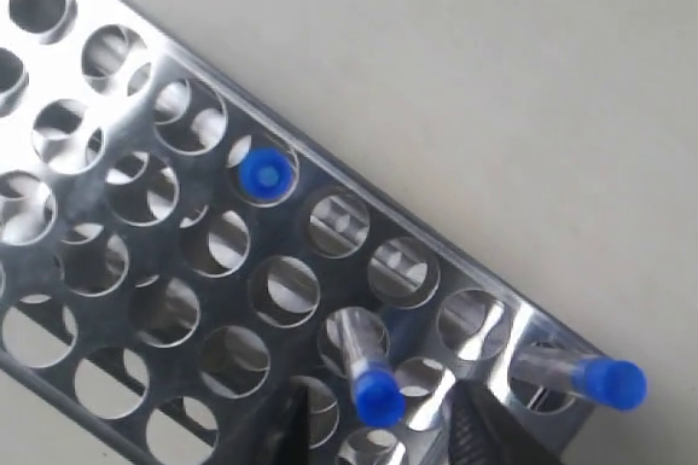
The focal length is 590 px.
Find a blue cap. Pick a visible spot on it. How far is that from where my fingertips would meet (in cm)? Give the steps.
Where the fingertips would meet: pixel (382, 423), depth ≈ 12.0 cm
Blue cap: pixel (379, 401), depth ≈ 14.5 cm
Forward = object depth - fingertip depth = 14.5 - 12.0 = 2.5 cm
Right of the fingertips ≈ -0.1 cm
Down from the fingertips ≈ 0.1 cm
Straight-line distance = √(forward² + right² + down²) = √(2.5² + (-0.1)² + 0.1²) = 2.5 cm
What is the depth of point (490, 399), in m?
0.108
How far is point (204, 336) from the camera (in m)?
0.179
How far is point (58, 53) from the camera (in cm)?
17.6
